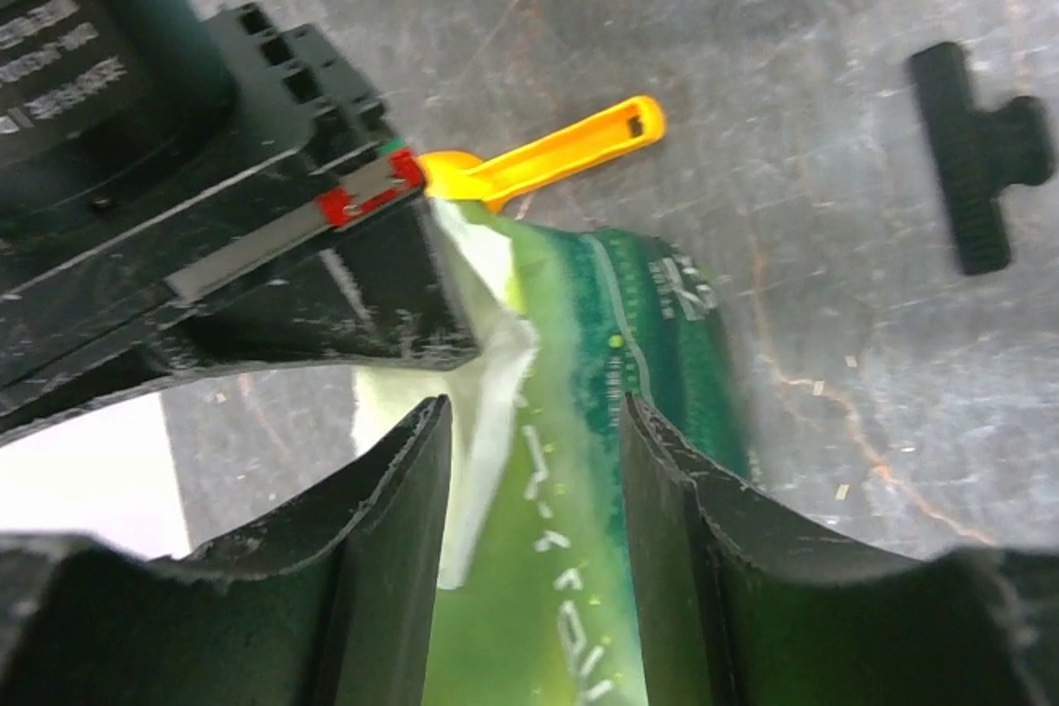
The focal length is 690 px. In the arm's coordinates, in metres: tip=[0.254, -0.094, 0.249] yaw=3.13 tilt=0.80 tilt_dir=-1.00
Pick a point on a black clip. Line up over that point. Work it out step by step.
Black clip: pixel (992, 146)
Spot straight below the gripper: (769, 264)
Error right in the picture ~ 0.090 m
Error up in the picture ~ 0.058 m
Picture right, in the arm's axes = (cos(yaw), sin(yaw)) = (cos(3.13), sin(3.13)) = (-1.000, 0.012)
Picture up, in the arm's axes = (-sin(yaw), cos(yaw)) = (-0.012, -1.000)
Move = error right * picture right + error up * picture up = 0.090 * (-1.000, 0.012) + 0.058 * (-0.012, -1.000) = (-0.091, -0.057) m
New position = tip + move = (0.254, -0.094) + (-0.091, -0.057) = (0.163, -0.151) m
Distance to move = sqrt((-0.091)**2 + (-0.057)**2) = 0.107 m
Lined up already (within 0.02 m)? 0.107 >= 0.02, so no
